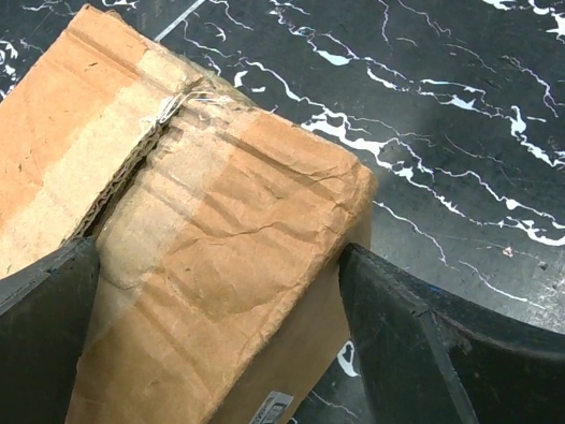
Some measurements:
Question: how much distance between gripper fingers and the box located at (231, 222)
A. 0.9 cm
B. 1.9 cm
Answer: B

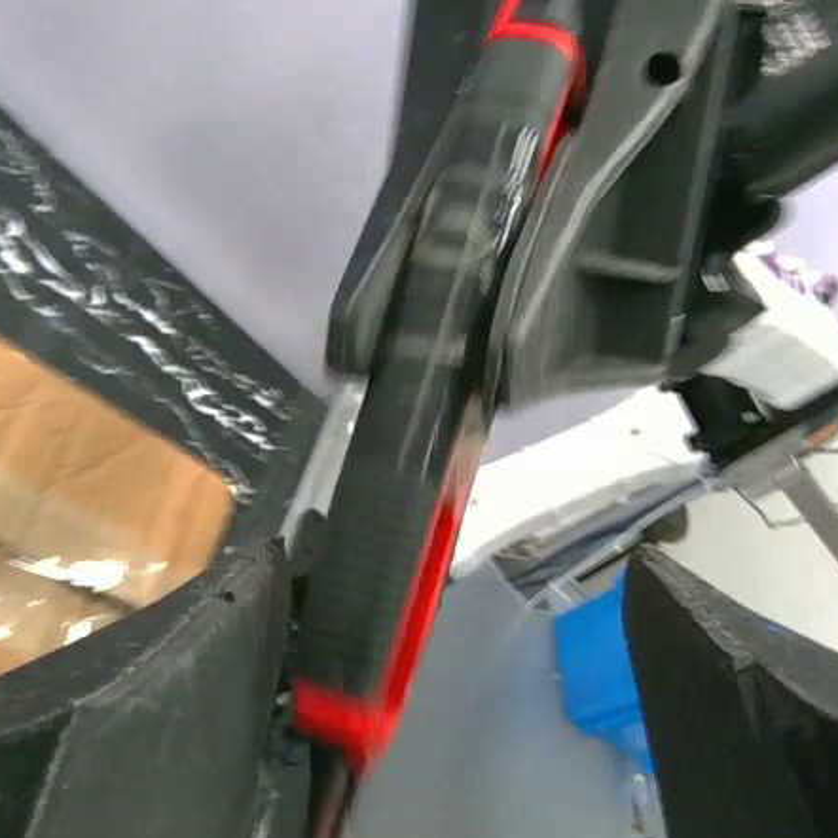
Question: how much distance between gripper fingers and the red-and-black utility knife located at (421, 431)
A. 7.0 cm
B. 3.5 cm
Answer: B

